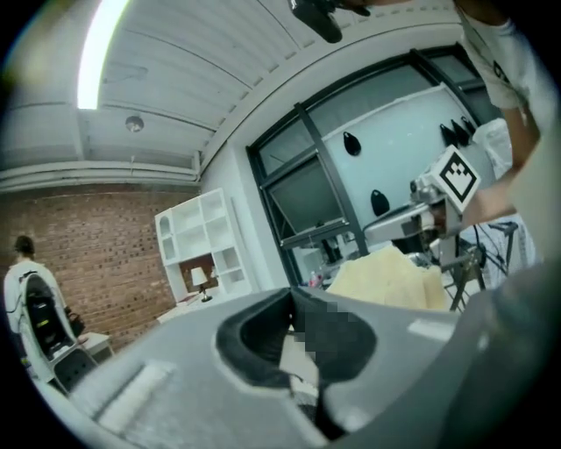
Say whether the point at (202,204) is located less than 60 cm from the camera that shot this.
No.

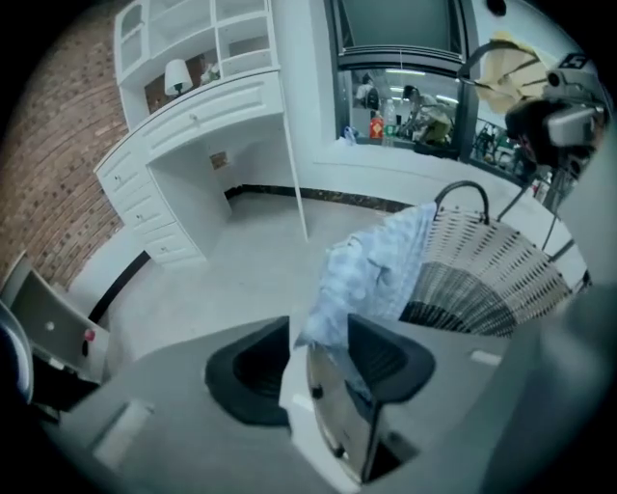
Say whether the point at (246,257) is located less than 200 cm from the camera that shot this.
Yes.

